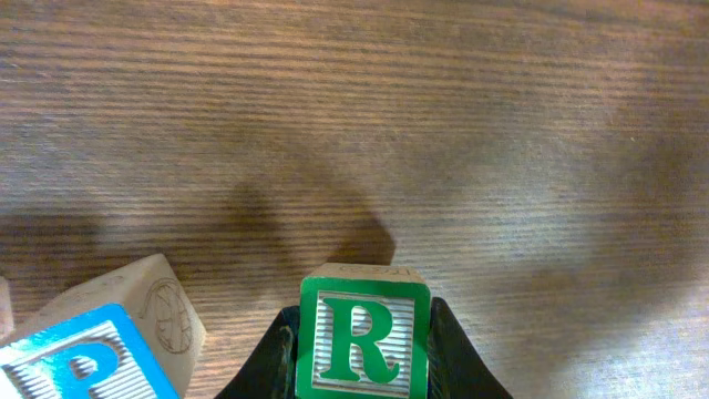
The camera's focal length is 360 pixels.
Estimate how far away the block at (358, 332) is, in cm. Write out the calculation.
Physical size ≈ 2.7 cm
Endpoints: (301, 330), (427, 335)
Size in pixels = √((427 − 301)² + (335 − 330)²) = 126 px
Distance = focal length × physical size / size in pixels = 360 × 2.7 / 126 = 7.7 cm
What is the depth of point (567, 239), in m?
0.134
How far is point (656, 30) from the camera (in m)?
0.126
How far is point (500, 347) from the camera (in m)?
0.136
